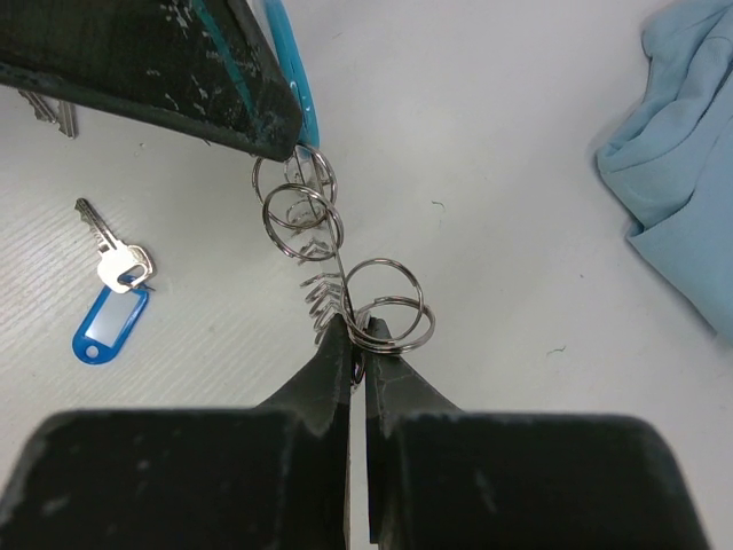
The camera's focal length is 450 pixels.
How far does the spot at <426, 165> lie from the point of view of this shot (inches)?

Maybe 11.4 in.

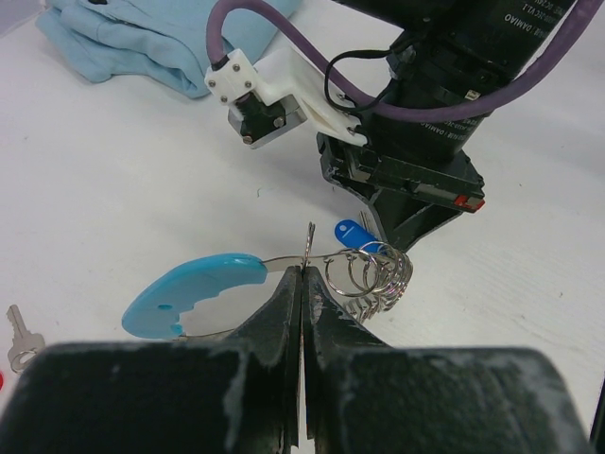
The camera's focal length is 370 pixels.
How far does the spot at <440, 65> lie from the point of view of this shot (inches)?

Maybe 7.0 in.

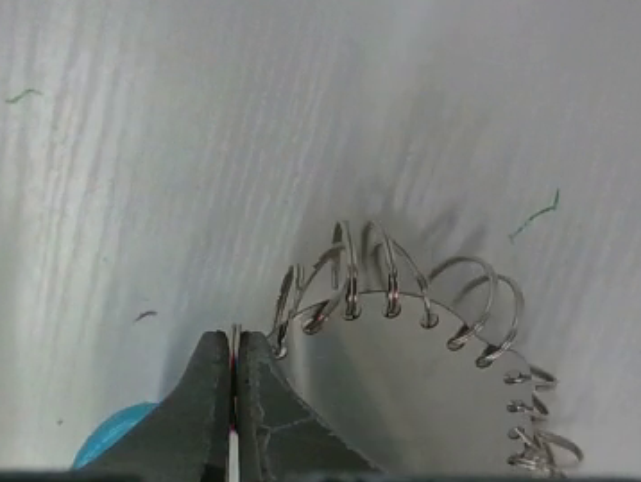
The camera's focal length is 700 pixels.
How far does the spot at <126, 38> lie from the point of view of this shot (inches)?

Maybe 6.8 in.

